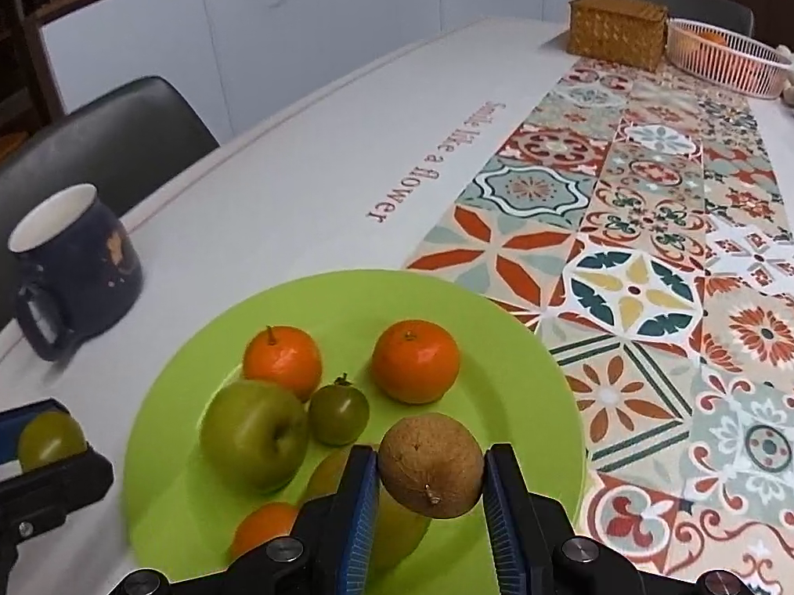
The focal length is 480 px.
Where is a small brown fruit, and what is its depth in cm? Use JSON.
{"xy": [430, 456], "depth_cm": 10.6}
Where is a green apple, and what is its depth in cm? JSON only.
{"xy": [256, 434], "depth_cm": 18.2}
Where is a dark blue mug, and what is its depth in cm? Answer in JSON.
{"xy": [81, 275], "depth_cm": 25.5}
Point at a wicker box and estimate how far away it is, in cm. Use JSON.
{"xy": [612, 28], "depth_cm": 63.2}
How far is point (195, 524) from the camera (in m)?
0.19
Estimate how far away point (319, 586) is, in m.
0.07
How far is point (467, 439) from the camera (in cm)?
11.3
